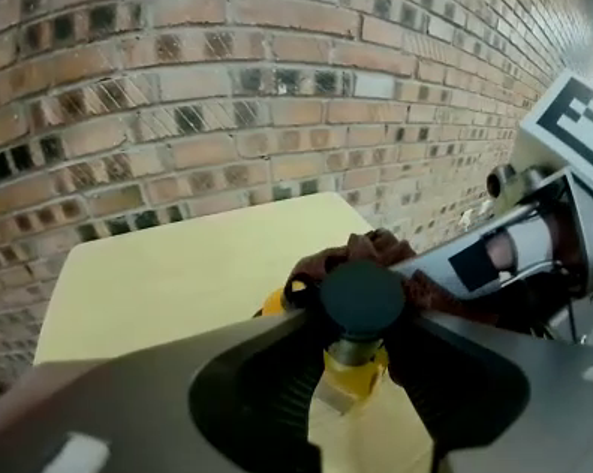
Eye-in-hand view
closest between the spot at (446, 186) and the spot at (232, 124): the spot at (232, 124)
depth reading for the spot at (530, 327): 2.9 inches
range the spot at (530, 327) to the spot at (424, 93): 24.6 inches
